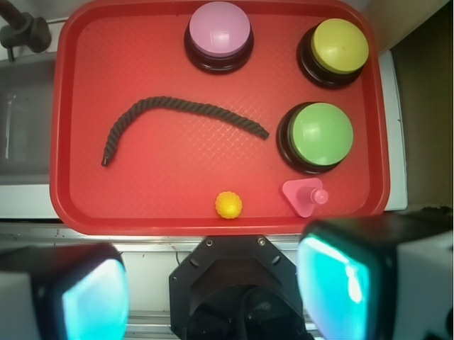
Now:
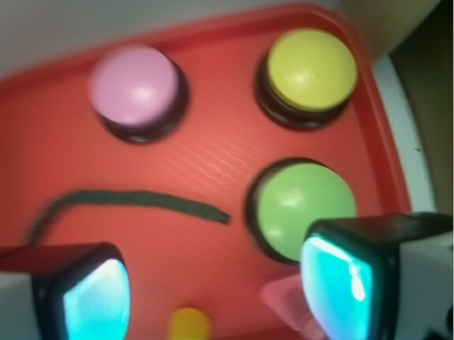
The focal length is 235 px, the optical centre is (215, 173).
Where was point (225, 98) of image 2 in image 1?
[277, 54]
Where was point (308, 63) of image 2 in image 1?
[339, 41]
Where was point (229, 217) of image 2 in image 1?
[268, 134]
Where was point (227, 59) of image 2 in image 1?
[282, 28]
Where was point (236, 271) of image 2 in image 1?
[265, 172]
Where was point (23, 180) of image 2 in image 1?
[115, 82]
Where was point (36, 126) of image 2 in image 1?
[131, 44]
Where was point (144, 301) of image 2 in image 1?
[197, 182]
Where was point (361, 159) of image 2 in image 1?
[360, 115]
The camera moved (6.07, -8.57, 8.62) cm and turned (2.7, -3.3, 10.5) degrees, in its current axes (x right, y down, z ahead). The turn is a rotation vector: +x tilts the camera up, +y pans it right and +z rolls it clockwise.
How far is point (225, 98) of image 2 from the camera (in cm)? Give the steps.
In image 1: (277, 54)
Lens distortion: small
Without the rotation = (277, 54) rotated by (-2.7, 3.3, -10.5) degrees = (268, 56)
Disparity in x = 268 - 225 = 43 px
Pixels from centre = 268 - 215 = 53 px
Depth = (focal length * move right - pixels from centre * move ahead) / disparity = (235 * 6.07 - 53 * 8.62) / 43 = (1426.45 - 456.86) / 43 = 969.59 / 43 = 22.5 cm
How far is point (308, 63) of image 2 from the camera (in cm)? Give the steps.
In image 1: (339, 41)
Lens distortion: too large to triangulate
Depth by eye: about 18.4 cm
